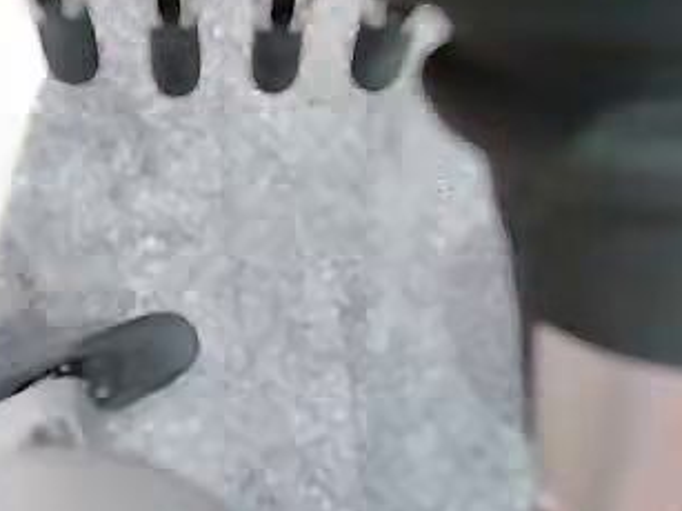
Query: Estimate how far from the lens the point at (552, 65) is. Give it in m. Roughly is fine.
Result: 0.05 metres
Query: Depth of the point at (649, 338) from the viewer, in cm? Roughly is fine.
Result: 7 centimetres
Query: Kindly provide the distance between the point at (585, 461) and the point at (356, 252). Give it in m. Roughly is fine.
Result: 0.59 metres
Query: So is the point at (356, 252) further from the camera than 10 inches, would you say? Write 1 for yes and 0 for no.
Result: 1
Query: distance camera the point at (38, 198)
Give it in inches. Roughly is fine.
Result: 24 inches
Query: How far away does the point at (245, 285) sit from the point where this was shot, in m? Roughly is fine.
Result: 0.65 metres
